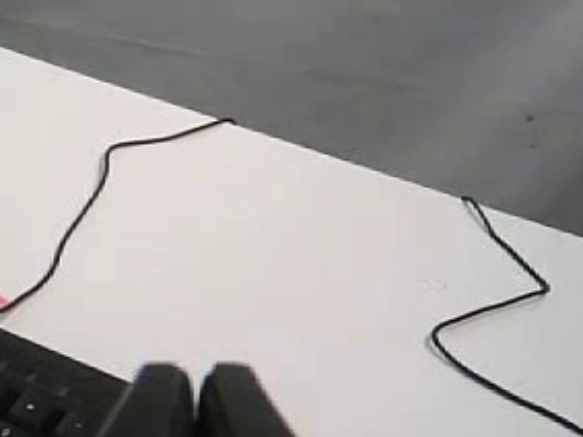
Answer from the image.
Question: Is pixel (343, 178) farther from the camera than pixel (476, 151), or is it the other way around?
Answer: pixel (476, 151)

Question: Camera-to-pixel (489, 110) range, in meters?
Answer: roughly 1.26 meters

Question: For this image, determine the depth of pixel (544, 207). Answer in meters.
Answer: roughly 1.30 meters

Question: How much distance separates the camera from pixel (147, 279), in meters?
Answer: roughly 0.52 meters

Question: How far from the camera would you say pixel (91, 120) is, in meters?
Answer: roughly 0.67 meters

Question: How far is pixel (571, 58) from where the picture was taken, in meters?
Answer: roughly 1.22 meters

Question: What is the Euclidean distance between pixel (147, 279) and pixel (343, 178), in meters?
Answer: roughly 0.21 meters

